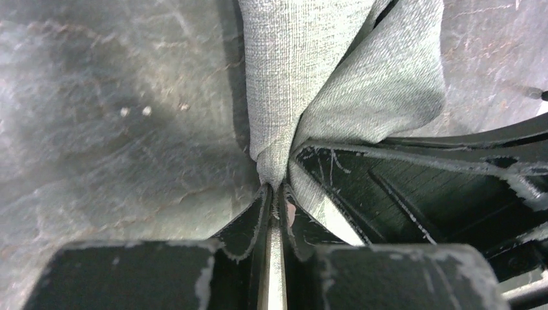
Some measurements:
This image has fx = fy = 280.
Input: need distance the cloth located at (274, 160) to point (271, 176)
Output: about 1.0 cm
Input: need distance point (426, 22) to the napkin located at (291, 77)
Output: about 6.1 cm
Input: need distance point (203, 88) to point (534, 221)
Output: about 12.8 cm
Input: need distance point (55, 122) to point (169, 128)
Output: about 3.5 cm
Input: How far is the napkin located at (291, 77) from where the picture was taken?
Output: about 11.0 cm
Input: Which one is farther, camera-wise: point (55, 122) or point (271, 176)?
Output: point (271, 176)
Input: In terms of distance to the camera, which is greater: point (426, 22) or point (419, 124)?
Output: point (419, 124)
